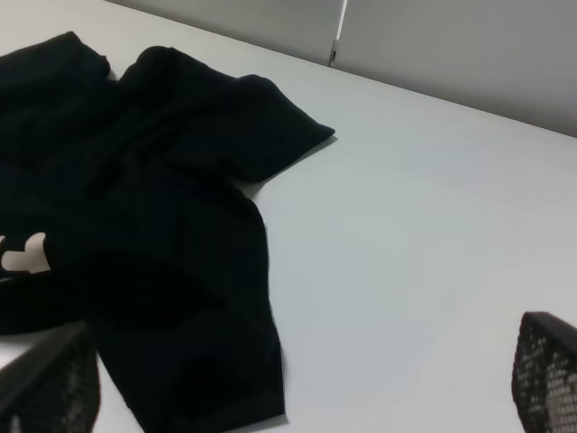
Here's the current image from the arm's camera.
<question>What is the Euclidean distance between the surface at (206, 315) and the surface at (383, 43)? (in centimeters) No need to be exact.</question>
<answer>I'd say 41 cm.</answer>
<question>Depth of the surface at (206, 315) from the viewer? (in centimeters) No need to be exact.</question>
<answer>38 cm, roughly.</answer>
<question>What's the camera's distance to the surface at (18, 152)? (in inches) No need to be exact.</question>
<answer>The surface at (18, 152) sits about 19 in away.</answer>
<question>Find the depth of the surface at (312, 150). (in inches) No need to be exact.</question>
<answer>22 in from the camera.</answer>
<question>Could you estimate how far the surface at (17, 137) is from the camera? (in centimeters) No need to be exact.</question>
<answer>About 48 cm from the camera.</answer>
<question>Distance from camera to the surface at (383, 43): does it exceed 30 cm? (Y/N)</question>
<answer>Y</answer>
